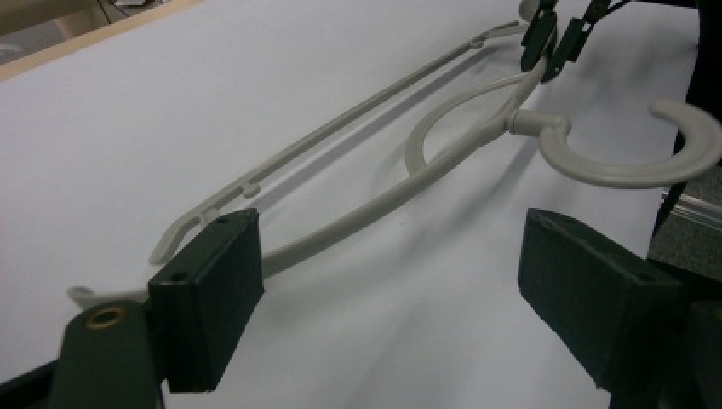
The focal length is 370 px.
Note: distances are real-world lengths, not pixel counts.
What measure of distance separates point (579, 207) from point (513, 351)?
0.348 ft

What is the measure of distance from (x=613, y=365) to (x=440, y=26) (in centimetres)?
38.8

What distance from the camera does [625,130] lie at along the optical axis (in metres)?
0.27

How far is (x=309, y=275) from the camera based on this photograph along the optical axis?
190mm

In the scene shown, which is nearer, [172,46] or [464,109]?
[464,109]

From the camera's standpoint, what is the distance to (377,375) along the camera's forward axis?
15.6 centimetres

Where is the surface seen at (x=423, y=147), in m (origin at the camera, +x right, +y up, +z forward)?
(0.042, 0.039, 0.255)

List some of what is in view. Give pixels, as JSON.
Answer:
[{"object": "hanger", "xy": [383, 205]}]

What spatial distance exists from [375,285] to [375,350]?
32mm

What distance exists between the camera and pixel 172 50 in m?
0.37

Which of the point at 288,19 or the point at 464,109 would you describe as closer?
the point at 464,109

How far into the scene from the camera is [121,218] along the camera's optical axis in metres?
0.22

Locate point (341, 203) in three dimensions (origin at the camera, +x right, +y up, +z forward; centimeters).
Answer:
(-1.2, 0.1, 22.3)

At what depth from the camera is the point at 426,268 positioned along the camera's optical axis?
19.1 centimetres

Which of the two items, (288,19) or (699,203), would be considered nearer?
(288,19)

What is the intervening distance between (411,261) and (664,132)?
221 millimetres

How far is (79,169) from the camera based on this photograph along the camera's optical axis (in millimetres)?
248

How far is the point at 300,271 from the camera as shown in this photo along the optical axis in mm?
191
